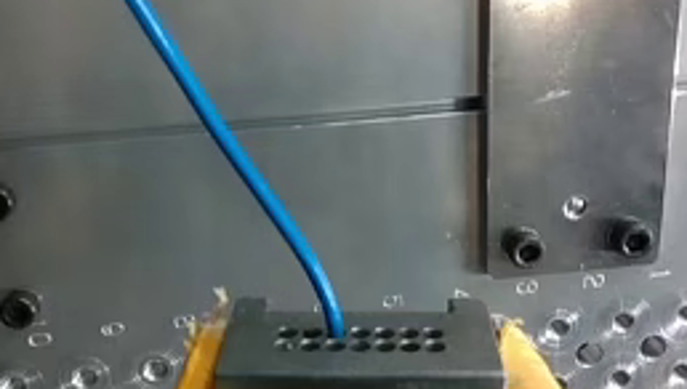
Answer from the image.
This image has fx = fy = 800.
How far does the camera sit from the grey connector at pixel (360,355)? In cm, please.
11.5

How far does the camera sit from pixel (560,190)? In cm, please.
22.1

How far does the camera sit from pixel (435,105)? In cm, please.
21.5

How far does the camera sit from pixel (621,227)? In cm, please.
22.4

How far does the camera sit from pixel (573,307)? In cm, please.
23.8

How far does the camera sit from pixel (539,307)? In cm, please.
23.7

